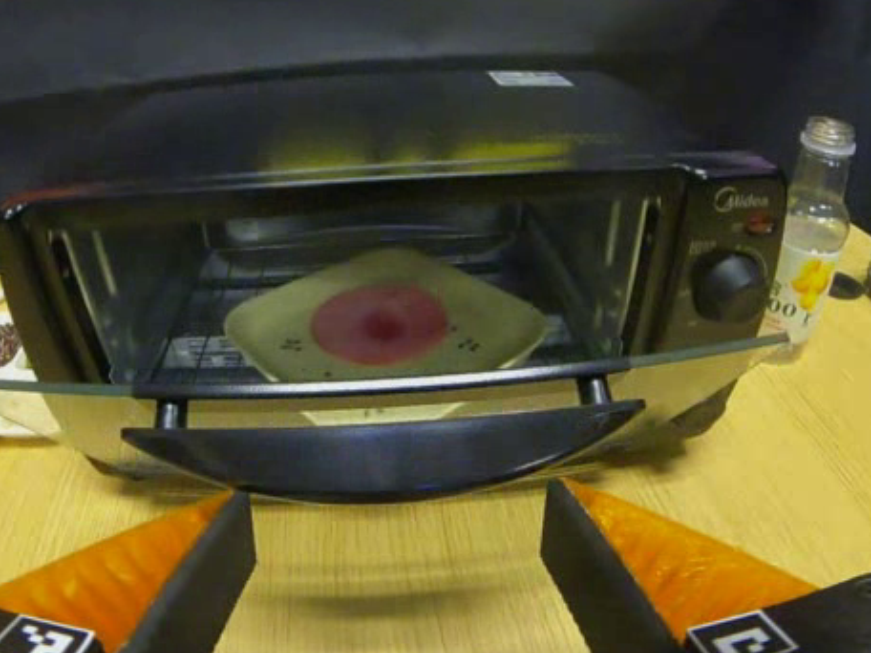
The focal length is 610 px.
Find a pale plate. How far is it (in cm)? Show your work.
Pixel: (486, 317)
Endpoints: (223, 323), (532, 303)
Size in pixels = √((532 - 223)² + (323 - 303)²) = 310 px
Physical size ≈ 17.2 cm
Depth = focal length · physical size / size in pixels = 610 · 17.2 / 310 = 33.8 cm
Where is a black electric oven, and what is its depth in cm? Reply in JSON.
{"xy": [717, 212], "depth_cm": 21.3}
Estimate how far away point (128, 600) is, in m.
0.086
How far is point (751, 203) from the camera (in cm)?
21.2
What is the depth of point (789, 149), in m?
0.629
